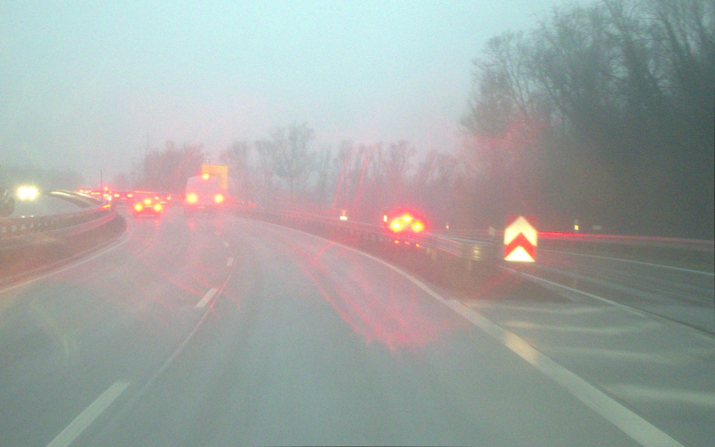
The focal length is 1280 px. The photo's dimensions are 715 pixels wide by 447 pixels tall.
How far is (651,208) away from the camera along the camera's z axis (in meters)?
20.7

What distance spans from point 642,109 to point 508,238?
299 centimetres

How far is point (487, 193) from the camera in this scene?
21161 mm

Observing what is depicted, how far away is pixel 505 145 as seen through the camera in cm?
2110

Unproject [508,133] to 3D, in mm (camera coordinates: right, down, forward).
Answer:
(2533, -1403, 21063)

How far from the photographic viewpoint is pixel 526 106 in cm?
2098

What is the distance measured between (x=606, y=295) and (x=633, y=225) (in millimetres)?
1225

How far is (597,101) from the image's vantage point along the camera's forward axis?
20.9 m

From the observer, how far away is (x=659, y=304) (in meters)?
20.7

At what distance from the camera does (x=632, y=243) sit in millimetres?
20834

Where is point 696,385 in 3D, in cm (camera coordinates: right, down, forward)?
(265, 129, 991)

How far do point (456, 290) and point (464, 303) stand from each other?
249 mm

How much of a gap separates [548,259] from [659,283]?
5.95 feet

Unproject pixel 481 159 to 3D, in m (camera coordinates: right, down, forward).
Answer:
(2.10, -0.98, 21.18)

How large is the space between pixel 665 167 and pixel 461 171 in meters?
3.31

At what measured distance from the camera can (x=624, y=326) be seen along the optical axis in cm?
2072

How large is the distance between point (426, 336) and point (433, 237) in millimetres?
1653

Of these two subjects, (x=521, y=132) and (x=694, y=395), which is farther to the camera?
(x=521, y=132)

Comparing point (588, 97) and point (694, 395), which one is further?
point (588, 97)

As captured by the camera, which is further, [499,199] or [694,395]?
[499,199]

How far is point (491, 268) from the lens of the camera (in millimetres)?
21137
